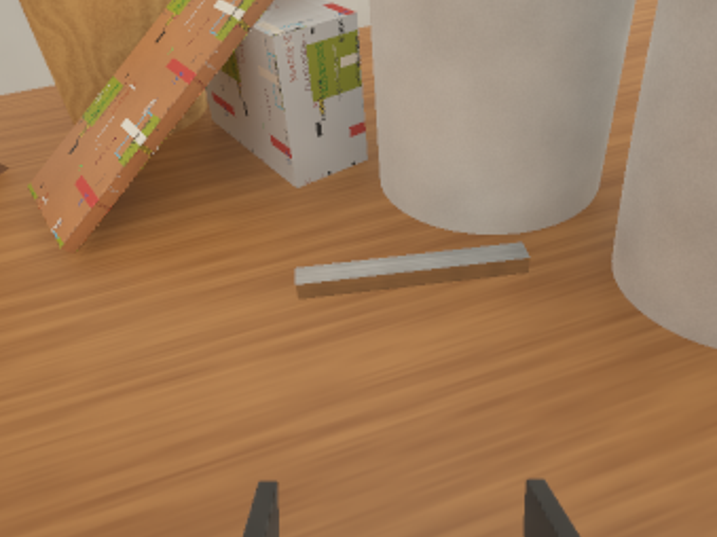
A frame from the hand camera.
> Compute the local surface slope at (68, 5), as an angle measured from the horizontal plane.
89°
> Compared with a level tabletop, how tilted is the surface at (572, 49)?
90°
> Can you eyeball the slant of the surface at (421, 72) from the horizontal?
90°
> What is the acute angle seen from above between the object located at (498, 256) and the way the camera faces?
88°
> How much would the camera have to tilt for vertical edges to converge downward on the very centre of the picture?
51°
